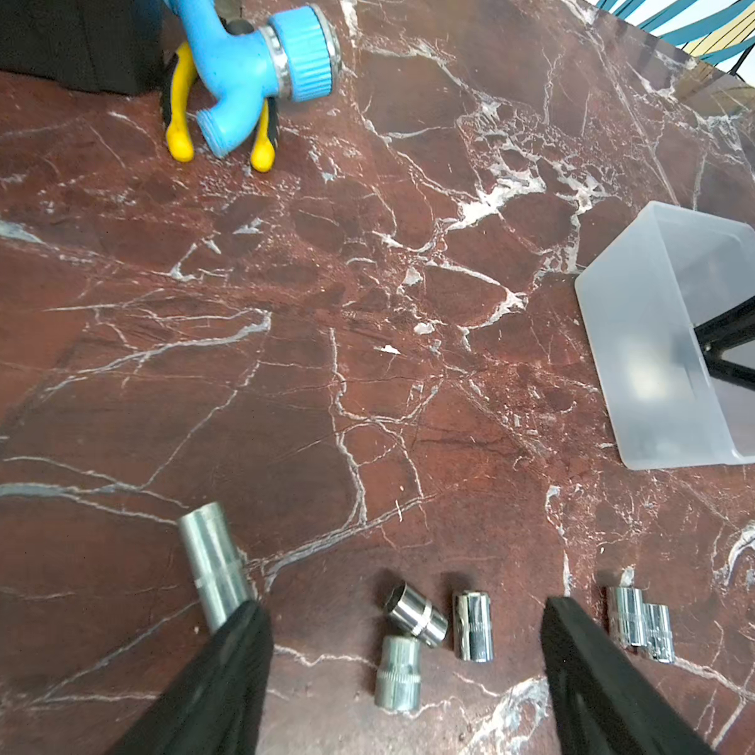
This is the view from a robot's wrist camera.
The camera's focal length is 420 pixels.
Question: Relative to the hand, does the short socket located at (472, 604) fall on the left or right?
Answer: Right.

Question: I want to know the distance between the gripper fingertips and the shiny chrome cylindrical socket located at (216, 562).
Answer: 0.095 meters.

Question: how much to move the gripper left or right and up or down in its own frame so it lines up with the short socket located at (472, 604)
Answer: 0.030 meters right; 0.085 meters down.

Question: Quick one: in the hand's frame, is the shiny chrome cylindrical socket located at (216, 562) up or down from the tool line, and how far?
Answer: 0.041 meters down.

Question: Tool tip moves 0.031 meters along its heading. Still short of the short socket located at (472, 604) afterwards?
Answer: Yes.

